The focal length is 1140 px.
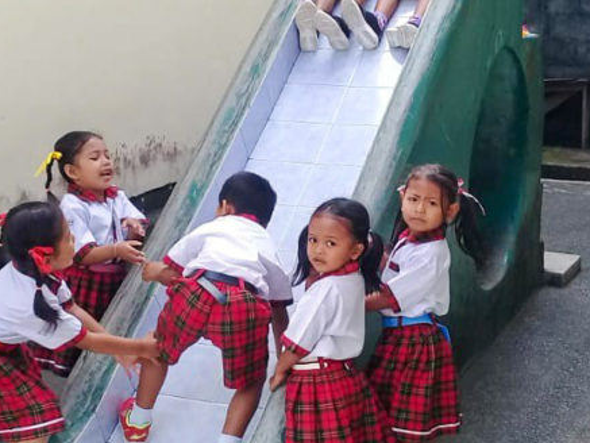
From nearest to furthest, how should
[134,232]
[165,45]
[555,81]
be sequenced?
1. [134,232]
2. [165,45]
3. [555,81]

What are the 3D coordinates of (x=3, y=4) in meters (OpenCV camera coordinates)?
(-1.62, -1.20, 6.27)

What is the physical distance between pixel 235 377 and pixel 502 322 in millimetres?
2775

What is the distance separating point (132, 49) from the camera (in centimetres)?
742

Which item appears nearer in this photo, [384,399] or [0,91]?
[384,399]

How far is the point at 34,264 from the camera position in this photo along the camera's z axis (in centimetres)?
374

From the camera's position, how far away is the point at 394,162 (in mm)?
4610

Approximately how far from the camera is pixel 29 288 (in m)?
3.80

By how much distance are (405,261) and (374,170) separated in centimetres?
54

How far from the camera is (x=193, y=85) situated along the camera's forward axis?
26.6ft

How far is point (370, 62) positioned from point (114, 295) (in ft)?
5.65

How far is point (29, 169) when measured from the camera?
6.54 meters

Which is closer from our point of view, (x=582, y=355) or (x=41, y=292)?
(x=41, y=292)

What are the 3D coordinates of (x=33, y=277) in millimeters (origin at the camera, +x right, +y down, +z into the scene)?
(-863, 184, 3762)

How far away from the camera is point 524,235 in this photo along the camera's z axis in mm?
6708

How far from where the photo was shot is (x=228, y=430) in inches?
160

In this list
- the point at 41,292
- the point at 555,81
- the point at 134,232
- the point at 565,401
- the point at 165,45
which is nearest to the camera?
the point at 41,292

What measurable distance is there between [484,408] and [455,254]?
732 mm

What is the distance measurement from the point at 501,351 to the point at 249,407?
241cm

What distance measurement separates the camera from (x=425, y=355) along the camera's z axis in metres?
4.13

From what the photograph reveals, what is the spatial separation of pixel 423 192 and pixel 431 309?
429mm

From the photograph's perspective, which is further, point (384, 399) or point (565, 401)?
point (565, 401)

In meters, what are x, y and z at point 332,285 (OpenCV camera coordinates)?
(0.13, 0.21, 3.82)
